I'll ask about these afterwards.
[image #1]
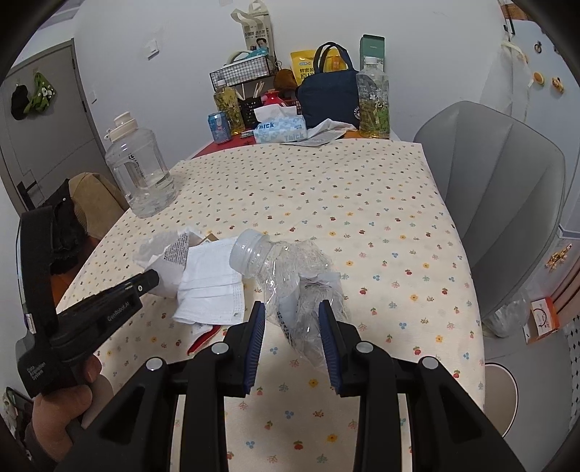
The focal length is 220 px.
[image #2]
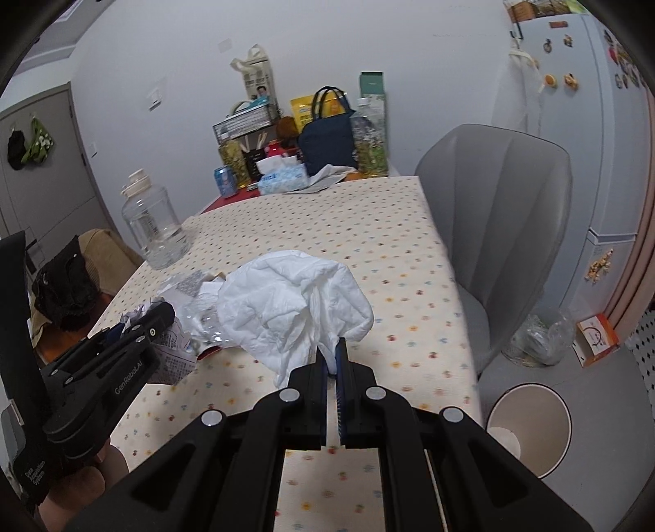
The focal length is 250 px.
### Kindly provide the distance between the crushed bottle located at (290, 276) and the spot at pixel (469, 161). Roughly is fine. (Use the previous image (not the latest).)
61 centimetres

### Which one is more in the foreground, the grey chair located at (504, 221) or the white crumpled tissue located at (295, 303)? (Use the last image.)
the white crumpled tissue

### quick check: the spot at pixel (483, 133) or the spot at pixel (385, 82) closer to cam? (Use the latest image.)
the spot at pixel (483, 133)

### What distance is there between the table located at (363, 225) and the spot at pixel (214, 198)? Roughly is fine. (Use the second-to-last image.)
27 centimetres

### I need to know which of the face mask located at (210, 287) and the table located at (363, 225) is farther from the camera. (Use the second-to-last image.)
the table

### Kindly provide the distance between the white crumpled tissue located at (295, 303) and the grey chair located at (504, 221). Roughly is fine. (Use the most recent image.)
60 centimetres

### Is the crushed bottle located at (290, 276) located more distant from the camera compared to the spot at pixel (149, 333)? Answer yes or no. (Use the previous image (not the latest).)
no

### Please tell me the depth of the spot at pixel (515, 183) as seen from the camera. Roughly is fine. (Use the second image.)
43 centimetres

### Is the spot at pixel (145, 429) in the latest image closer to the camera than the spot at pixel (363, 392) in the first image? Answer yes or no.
no

